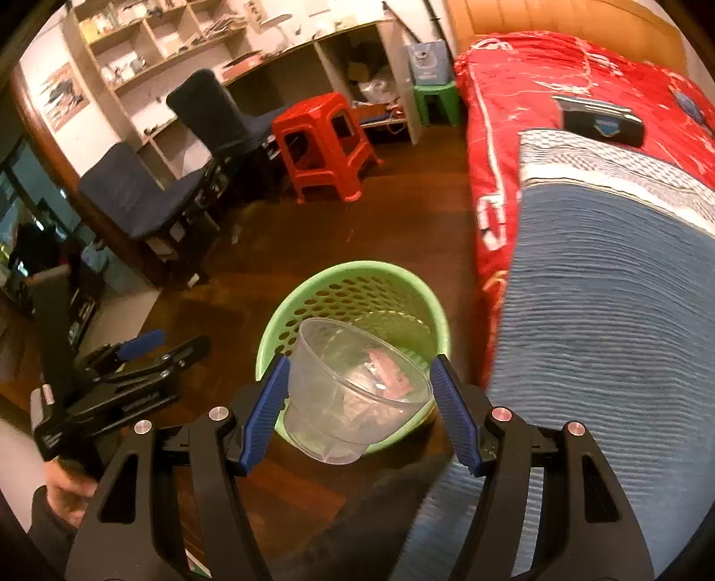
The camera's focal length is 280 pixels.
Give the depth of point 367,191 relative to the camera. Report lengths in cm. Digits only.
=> 122.7
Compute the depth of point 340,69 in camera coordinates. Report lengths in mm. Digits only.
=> 1196
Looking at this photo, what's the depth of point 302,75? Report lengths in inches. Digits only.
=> 60.8
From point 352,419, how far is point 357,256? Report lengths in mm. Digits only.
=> 902
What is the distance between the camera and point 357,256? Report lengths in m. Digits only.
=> 1.002
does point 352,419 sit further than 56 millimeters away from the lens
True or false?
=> true
